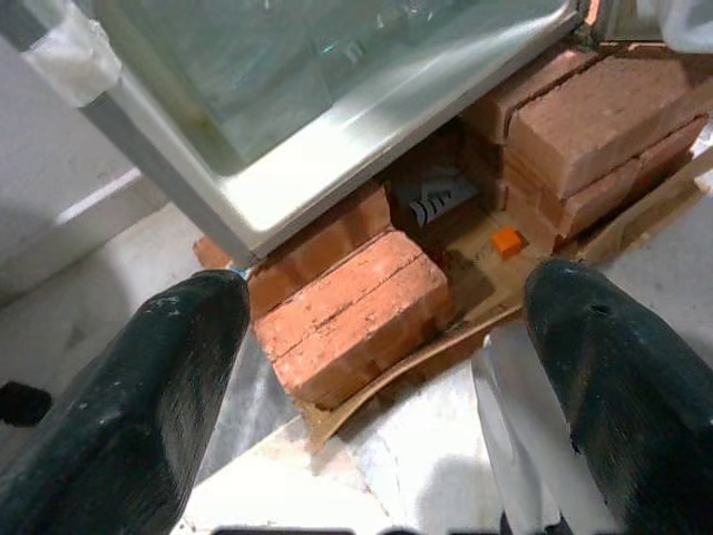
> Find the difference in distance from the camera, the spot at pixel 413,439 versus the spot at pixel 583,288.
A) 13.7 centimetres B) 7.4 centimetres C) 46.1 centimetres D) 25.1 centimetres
C)
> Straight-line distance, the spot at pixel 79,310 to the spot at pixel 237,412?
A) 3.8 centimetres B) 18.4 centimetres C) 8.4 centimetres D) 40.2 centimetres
D)
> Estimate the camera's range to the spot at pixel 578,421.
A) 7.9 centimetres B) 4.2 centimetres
A)
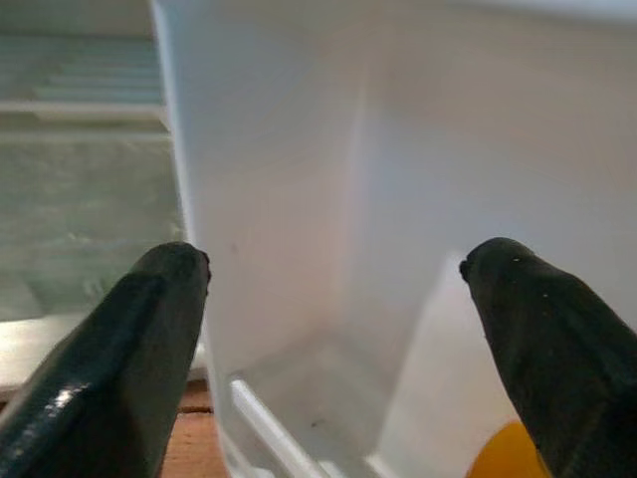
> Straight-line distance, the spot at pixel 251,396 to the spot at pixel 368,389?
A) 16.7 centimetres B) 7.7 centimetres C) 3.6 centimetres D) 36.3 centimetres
B)
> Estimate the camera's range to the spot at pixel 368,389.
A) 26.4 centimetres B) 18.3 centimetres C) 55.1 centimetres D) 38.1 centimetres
A)
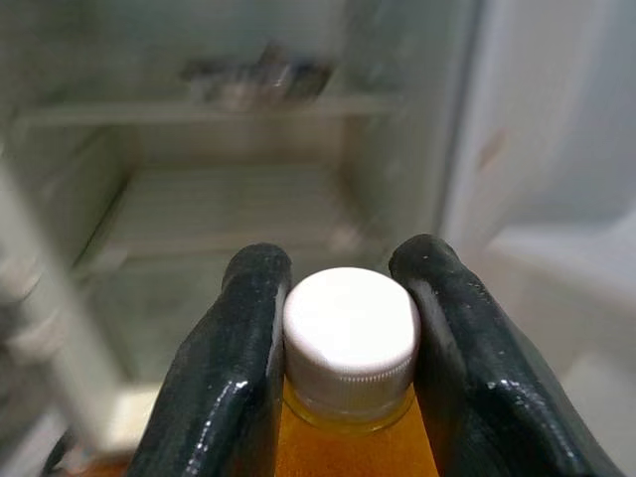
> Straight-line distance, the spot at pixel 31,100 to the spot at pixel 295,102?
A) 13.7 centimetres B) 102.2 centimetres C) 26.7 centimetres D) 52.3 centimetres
C)
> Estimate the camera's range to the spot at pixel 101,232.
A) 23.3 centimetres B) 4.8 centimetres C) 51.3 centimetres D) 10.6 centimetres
C)
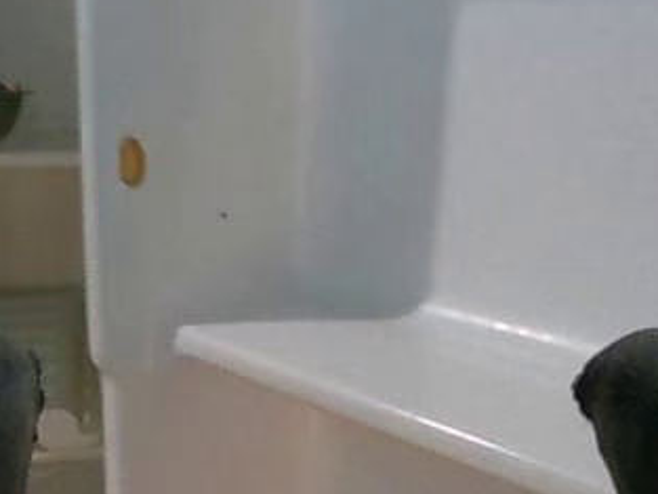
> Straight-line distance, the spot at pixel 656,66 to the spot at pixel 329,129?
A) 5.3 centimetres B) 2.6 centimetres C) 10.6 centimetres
C)
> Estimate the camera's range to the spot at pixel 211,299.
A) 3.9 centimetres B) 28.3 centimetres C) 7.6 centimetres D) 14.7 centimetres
B)
